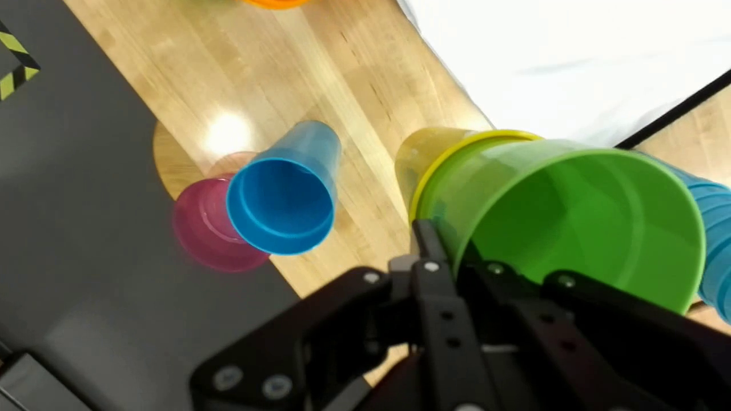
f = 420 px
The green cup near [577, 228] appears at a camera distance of 8.2in.
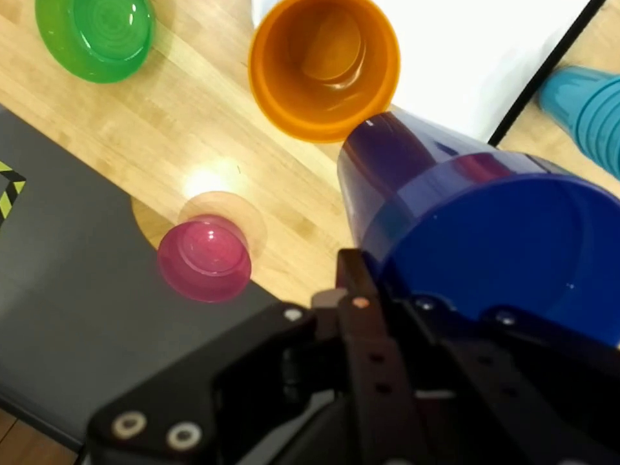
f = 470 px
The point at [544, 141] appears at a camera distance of 21.0in.
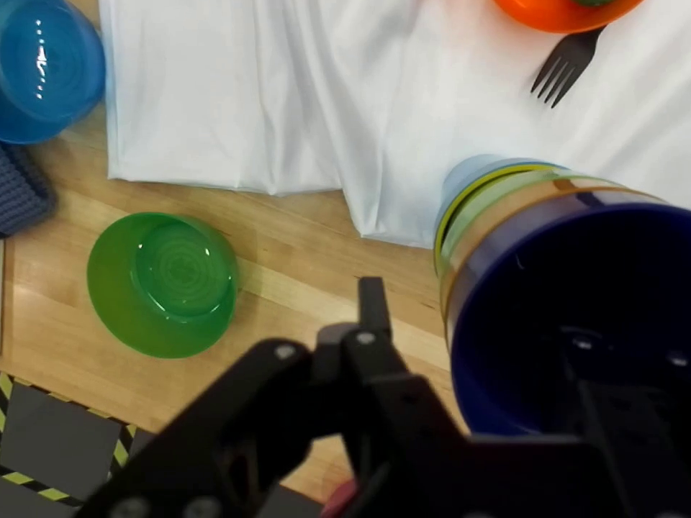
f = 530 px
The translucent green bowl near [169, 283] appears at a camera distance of 17.9in.
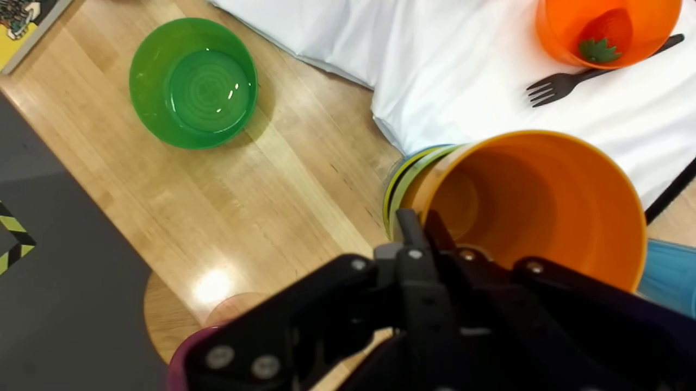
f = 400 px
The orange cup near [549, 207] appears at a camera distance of 8.4in.
